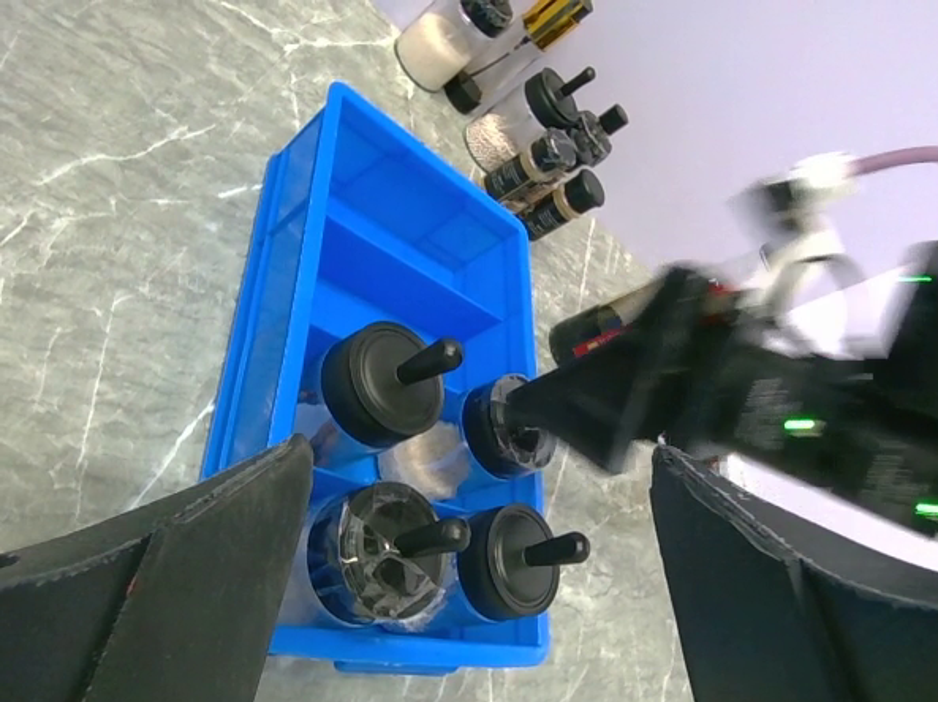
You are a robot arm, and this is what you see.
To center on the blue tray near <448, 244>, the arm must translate left.
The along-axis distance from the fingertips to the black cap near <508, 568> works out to 5.3cm.
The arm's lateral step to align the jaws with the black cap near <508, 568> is 0.8cm to the right.
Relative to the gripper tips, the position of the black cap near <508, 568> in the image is lower.
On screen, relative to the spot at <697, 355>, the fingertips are lower.
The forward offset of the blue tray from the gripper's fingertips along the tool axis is 35.0cm.
